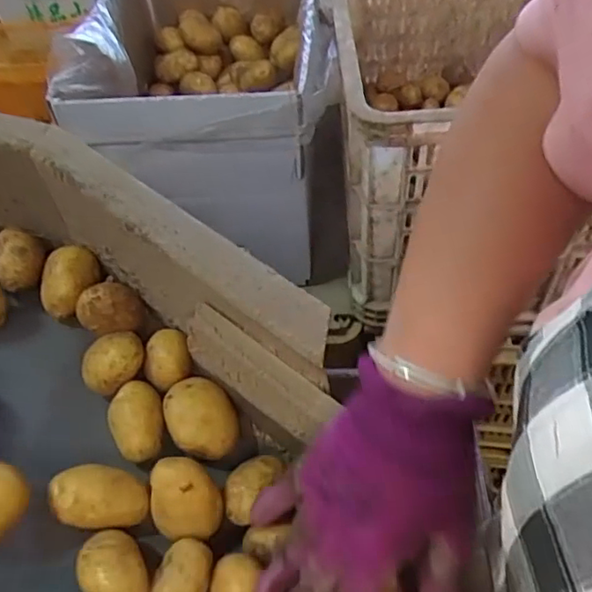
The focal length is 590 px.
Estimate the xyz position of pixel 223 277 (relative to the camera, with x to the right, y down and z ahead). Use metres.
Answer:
(-0.047, -0.012, 0.379)

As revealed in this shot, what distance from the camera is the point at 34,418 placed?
0.412 metres

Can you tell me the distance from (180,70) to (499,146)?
25.79 inches

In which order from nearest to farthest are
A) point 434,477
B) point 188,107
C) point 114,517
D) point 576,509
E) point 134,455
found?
1. point 576,509
2. point 434,477
3. point 114,517
4. point 134,455
5. point 188,107

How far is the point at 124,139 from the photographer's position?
61.2cm

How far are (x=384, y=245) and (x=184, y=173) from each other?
0.779 feet

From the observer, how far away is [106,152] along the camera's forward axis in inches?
24.65

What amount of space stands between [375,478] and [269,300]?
0.133m

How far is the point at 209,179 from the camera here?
66.8cm

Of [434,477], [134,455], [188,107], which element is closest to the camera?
[434,477]

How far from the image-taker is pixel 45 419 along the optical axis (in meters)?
0.413

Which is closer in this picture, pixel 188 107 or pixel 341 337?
pixel 188 107

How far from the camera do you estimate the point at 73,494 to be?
0.355 meters

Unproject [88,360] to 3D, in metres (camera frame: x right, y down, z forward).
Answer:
(-0.148, 0.046, 0.419)

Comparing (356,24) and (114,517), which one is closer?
(114,517)

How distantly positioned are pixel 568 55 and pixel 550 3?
36 millimetres

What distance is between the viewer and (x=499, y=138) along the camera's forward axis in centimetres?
30.4

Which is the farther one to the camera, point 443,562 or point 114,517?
point 114,517

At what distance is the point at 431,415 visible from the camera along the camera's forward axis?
0.281 m

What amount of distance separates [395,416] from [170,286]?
0.204m

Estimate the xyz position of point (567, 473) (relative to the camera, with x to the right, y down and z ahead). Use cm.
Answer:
(7.9, 5.2, 17.0)

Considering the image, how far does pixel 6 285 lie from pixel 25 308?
26 mm

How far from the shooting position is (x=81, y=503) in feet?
1.164
